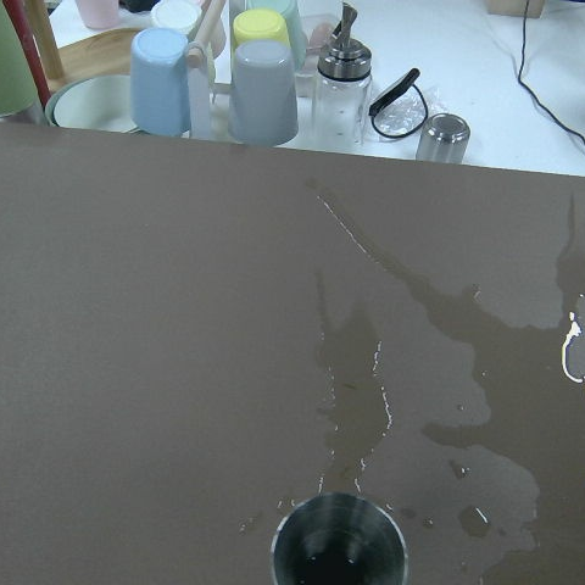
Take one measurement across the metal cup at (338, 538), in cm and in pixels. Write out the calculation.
Actual span ≈ 4.6 cm
Edges: (273, 538), (402, 538)
Span in the image = 402 − 273 = 129 px
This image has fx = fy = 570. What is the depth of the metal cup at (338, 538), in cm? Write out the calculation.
Distance from the camera = focal length × actual span / span in the image = 570 × 4.6 / 129 = 20.3 cm
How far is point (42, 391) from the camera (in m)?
0.359
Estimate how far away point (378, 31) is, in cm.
93.2
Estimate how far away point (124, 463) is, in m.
0.332
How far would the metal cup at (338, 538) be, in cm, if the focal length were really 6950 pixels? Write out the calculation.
Distance from the camera = focal length × actual span / span in the image = 6950 × 4.6 / 129 = 247.8 cm
